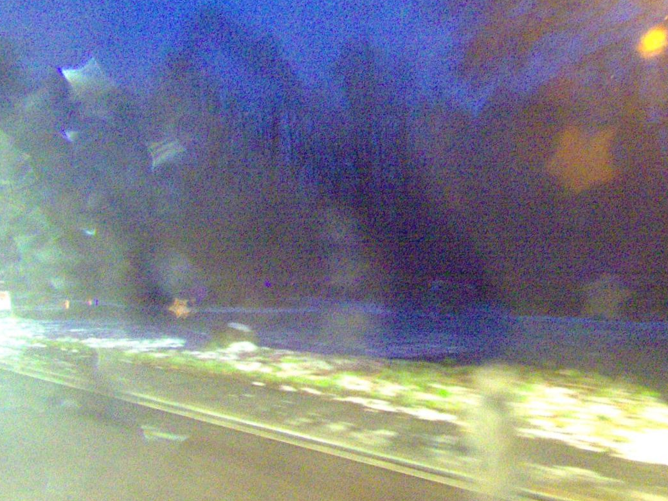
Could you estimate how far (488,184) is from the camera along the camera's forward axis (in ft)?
172

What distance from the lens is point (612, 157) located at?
12.0m

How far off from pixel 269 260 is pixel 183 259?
5.82 m

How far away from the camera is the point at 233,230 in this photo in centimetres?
4283

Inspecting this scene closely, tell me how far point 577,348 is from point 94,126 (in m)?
66.6

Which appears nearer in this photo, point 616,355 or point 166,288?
point 616,355

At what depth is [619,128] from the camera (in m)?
11.8

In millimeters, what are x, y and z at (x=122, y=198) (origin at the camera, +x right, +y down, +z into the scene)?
(-21918, -5228, 69078)

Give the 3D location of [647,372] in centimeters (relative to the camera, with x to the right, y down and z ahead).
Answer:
(549, 208, 1077)

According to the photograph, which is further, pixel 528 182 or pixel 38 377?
pixel 528 182

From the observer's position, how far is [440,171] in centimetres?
5091

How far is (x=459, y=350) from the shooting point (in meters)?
14.7

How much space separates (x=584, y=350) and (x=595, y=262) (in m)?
33.5

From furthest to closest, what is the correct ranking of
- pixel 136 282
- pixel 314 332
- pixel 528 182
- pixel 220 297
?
pixel 528 182 > pixel 136 282 > pixel 220 297 > pixel 314 332

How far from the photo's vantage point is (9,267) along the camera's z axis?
76.5ft

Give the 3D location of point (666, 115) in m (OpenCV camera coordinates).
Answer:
(6.81, -2.69, 12.69)

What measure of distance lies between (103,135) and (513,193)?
43812 mm

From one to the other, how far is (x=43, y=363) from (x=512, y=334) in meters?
13.7

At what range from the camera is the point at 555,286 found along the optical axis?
2197 inches

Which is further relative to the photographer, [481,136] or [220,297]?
[481,136]

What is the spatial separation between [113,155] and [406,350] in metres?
59.6

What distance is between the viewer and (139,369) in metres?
11.0

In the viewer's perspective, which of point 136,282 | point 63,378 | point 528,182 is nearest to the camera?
point 63,378
